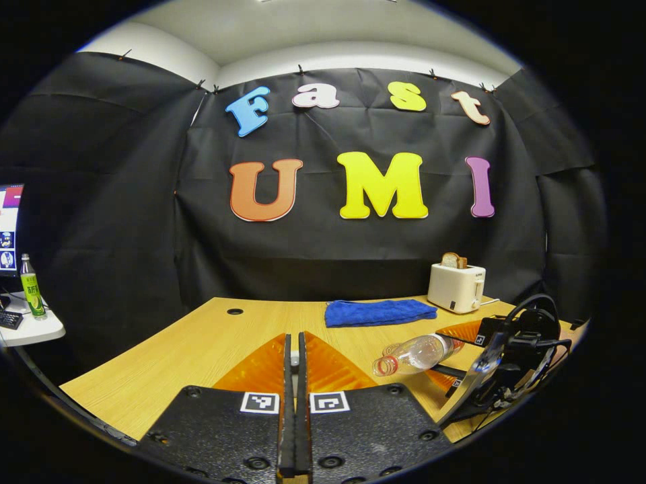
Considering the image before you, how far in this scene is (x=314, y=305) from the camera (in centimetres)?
71.2

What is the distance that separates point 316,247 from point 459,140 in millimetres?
866

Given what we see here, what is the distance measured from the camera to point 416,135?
2.515 feet

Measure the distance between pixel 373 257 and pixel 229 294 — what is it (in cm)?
58.6

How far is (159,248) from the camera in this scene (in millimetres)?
682

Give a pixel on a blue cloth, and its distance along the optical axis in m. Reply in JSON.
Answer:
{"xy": [379, 312], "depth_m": 0.585}

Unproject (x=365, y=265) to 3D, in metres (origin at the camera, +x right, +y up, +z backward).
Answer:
(0.153, -0.092, -0.748)

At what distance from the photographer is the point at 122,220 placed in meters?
0.514

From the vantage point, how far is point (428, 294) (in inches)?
27.77

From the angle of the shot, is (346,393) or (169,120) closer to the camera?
(346,393)

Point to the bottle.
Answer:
(416,354)

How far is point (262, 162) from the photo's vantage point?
0.808 meters

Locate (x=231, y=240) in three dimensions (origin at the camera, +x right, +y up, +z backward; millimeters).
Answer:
(-349, 9, -768)

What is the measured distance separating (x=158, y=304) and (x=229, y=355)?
55.5cm

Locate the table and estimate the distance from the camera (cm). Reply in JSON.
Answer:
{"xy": [191, 349], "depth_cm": 34.3}

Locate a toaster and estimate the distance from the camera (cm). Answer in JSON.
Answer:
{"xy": [456, 287], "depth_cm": 55.9}

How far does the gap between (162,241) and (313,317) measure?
682 millimetres

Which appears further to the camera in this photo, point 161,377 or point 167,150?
point 167,150

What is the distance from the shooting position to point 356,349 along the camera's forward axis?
16.33 inches

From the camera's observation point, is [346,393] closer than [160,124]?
Yes

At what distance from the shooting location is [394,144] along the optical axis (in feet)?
2.531
